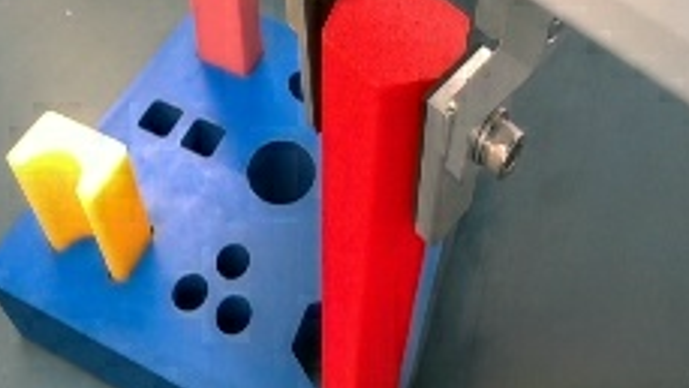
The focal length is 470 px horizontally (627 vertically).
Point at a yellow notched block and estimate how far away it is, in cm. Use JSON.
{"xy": [85, 194], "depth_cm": 21.5}
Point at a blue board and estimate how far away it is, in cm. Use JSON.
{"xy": [215, 329], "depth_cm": 24.5}
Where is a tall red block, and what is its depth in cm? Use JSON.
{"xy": [383, 43], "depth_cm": 12.6}
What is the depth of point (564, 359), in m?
0.280
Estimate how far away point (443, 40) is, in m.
0.128
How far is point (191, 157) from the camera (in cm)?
29.9
